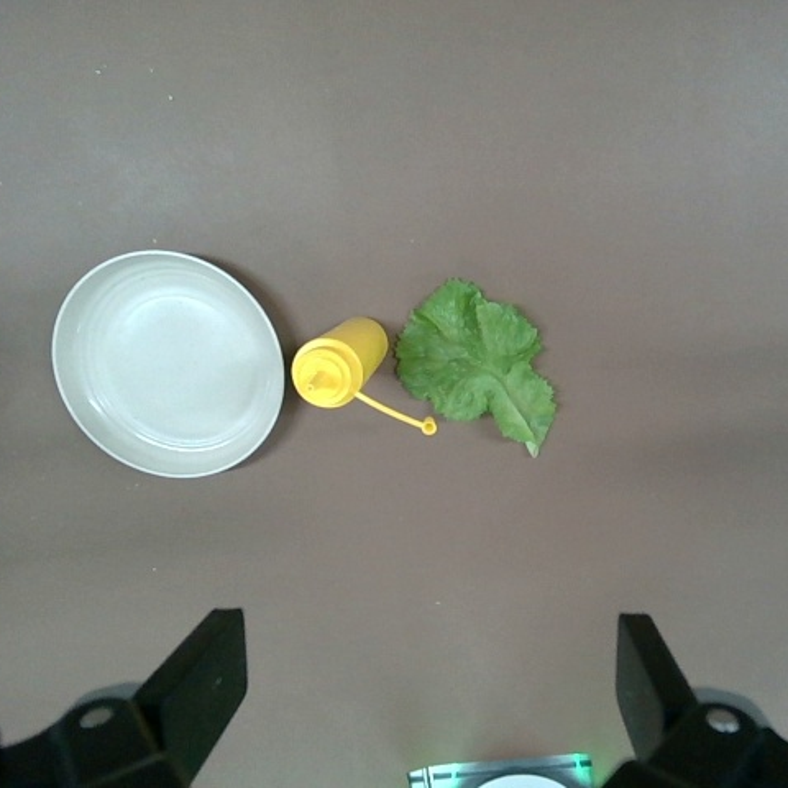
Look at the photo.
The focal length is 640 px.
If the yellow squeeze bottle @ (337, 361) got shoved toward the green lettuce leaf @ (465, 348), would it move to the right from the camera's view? Yes
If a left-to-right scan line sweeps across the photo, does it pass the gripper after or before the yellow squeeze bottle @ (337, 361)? After
